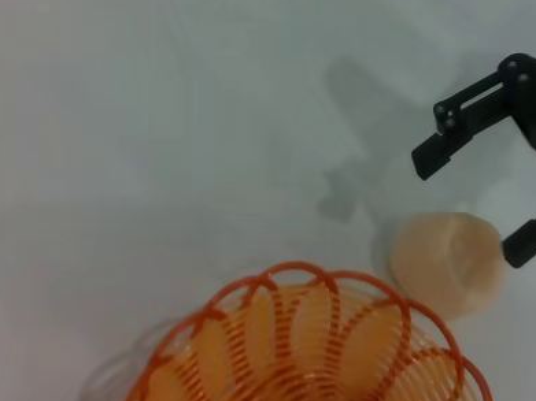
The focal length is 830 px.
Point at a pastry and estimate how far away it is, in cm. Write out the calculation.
Position in the image: (448, 256)
Opposite edges: (399, 236), (499, 287)
Size in pixels = √((499 - 399)² + (287 - 236)²) = 112 px
Actual size ≈ 5.9 cm
Depth = focal length · actual size / size in pixels = 830 · 5.9 / 112 = 43.7 cm
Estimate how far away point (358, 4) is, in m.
0.642
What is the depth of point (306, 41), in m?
0.572
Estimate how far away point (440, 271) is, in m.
0.435
